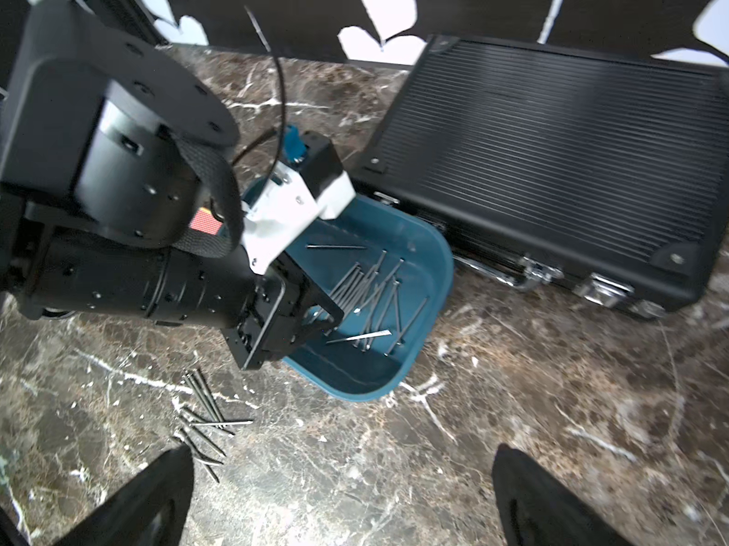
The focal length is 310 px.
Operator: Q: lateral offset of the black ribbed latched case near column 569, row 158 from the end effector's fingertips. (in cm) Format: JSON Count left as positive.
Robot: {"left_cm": -19.8}
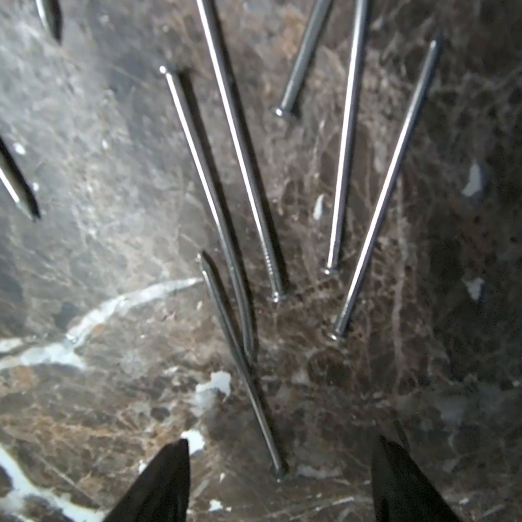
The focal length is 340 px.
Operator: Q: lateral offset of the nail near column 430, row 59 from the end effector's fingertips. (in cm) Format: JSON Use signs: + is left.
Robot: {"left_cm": -3.4}
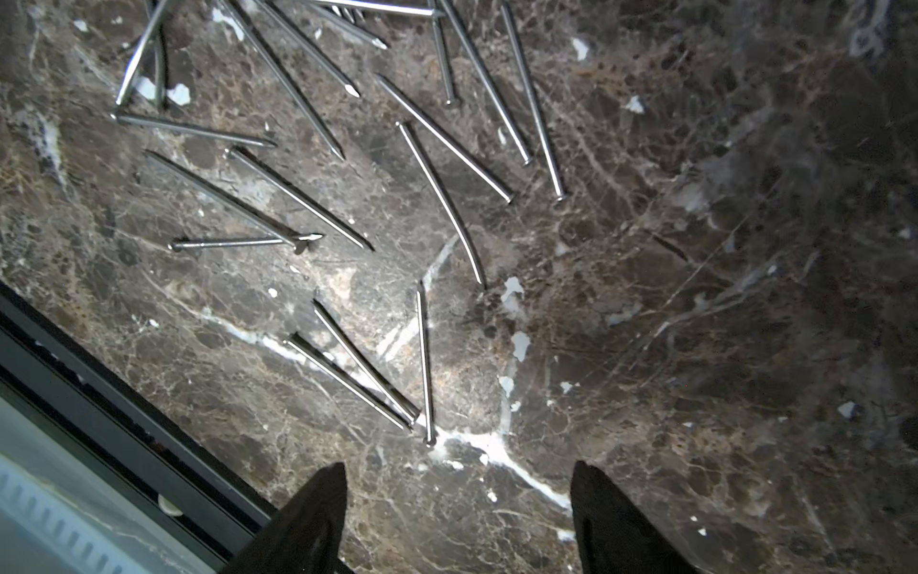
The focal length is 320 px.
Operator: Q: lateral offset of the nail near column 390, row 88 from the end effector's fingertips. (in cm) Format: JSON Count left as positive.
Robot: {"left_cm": 2.7}
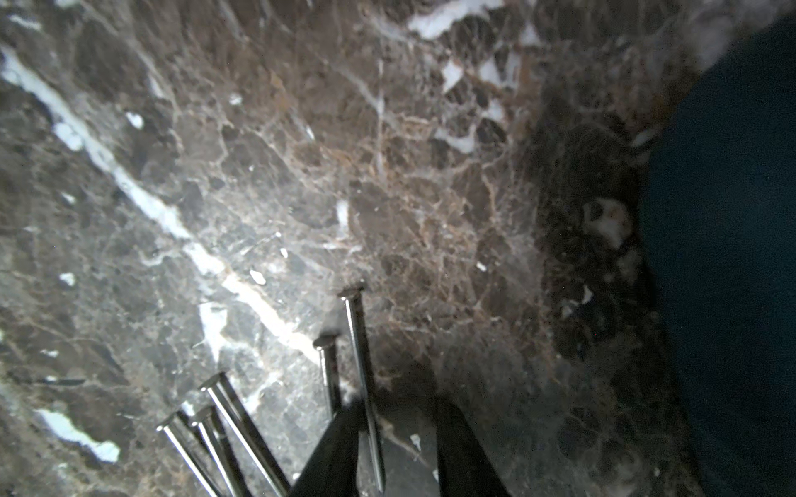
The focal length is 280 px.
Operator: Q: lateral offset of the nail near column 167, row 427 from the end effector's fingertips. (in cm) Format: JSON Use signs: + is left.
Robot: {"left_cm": 8.1}
